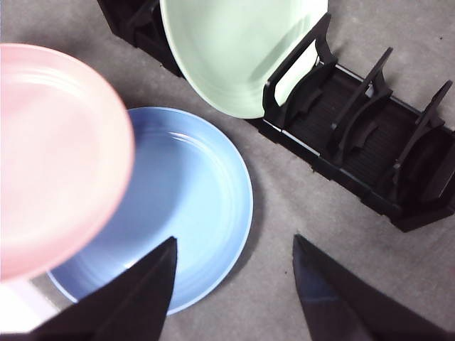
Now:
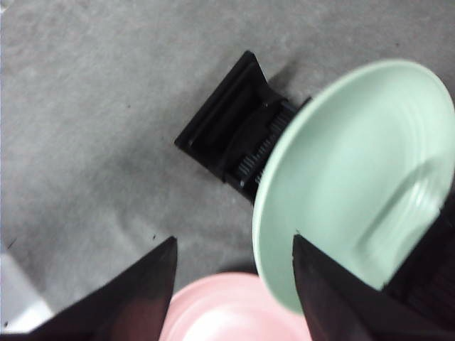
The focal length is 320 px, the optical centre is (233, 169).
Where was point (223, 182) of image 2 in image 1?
[134, 46]
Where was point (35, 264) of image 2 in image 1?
out of view
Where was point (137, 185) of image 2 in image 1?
hidden
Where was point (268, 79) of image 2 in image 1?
out of view
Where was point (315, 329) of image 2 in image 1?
on the gripper
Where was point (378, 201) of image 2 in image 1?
[269, 41]
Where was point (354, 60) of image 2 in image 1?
out of view
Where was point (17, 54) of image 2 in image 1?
out of view
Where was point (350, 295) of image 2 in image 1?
on the gripper
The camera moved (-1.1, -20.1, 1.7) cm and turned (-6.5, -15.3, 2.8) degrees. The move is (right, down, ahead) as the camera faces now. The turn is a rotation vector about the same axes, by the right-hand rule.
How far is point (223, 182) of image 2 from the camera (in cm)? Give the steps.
Same point in image 1: (134, 46)
Lens distortion: small
With the camera's turn undone = (134, 46) rotated by (6.5, 15.3, -2.8) degrees = (213, 12)
Shift in y = 12 - 182 = -170 px
Pixels from centre = 12 - 169 = -157 px
Depth = (focal length × move down - pixels from centre × move ahead) / shift = (320 × (-20.1) - (-157) × 1.7) / (-170) = (-6432 - (-266.9)) / (-170) = -6165.1 / (-170) = 36.3 cm
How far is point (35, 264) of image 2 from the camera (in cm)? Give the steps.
Same point in image 1: out of view, so can't triangulate
Estimated depth ≈ 41.1 cm
